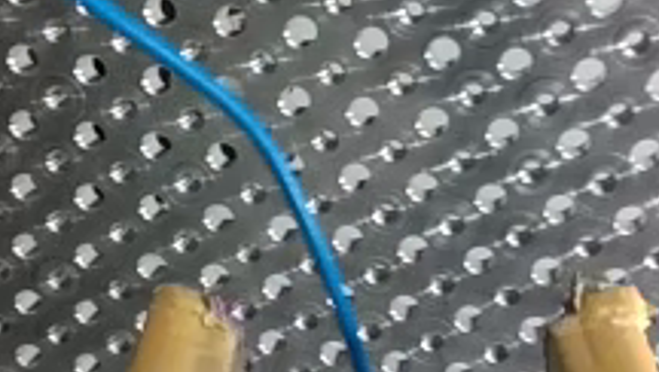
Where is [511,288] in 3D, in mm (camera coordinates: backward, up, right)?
(-273, -31, 55)

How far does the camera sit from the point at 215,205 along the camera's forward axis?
0.914 feet

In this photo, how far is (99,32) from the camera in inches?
10.45

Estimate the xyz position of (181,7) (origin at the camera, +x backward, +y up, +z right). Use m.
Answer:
(-0.258, 0.049, -0.041)

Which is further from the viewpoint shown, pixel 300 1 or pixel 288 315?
pixel 288 315

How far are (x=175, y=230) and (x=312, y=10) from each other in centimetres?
8.1

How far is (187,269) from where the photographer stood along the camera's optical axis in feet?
0.945

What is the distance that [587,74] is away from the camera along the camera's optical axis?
0.802 ft

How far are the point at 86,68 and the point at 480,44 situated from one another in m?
0.114

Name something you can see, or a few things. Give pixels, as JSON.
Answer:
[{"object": "blue cable", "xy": [193, 80]}]

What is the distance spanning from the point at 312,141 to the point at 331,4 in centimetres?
4.0

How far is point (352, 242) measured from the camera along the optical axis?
0.904ft

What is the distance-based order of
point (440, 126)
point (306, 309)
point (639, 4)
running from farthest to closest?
point (306, 309) → point (440, 126) → point (639, 4)

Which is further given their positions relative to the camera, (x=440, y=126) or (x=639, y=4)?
(x=440, y=126)

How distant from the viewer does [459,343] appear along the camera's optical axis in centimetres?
28.1

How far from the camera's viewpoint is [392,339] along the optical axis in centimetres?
28.4

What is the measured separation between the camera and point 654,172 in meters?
0.251
